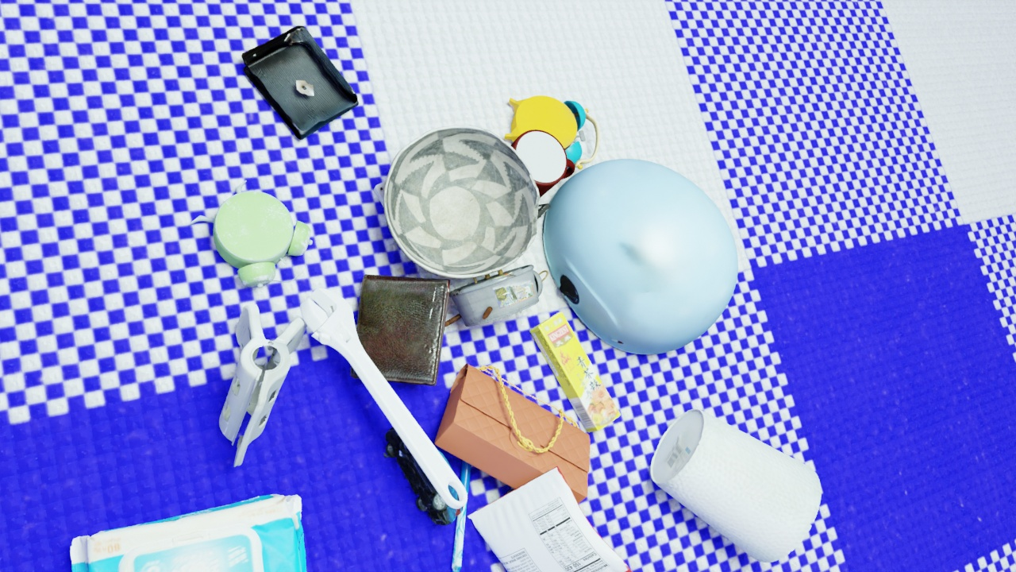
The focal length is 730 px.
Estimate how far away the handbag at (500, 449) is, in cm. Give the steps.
Endpoints: (447, 401), (587, 480)
Real size ≈ 18.2 cm
Apparent size = √((587 - 447)² + (480 - 401)²) = 161 px
Depth = focal length × real size / apparent size = 730 × 18.2 / 161 = 82.5 cm
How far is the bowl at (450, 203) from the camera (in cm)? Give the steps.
Endpoints: (382, 203), (538, 203)
Real size ≈ 18.3 cm
Apparent size = 538 - 382 = 156 px
Depth = focal length × real size / apparent size = 730 × 18.3 / 156 = 85.6 cm
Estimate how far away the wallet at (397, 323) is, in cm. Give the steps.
Endpoints: (403, 277), (403, 383)
Real size ≈ 11.7 cm
Apparent size = 383 - 277 = 106 px
Depth = focal length × real size / apparent size = 730 × 11.7 / 106 = 80.6 cm
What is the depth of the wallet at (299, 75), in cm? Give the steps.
Endpoints: (267, 41), (329, 122)
Real size ≈ 11.9 cm
Apparent size = √((329 - 267)² + (122 - 41)²) = 102 px
Depth = focal length × real size / apparent size = 730 × 11.9 / 102 = 85.2 cm
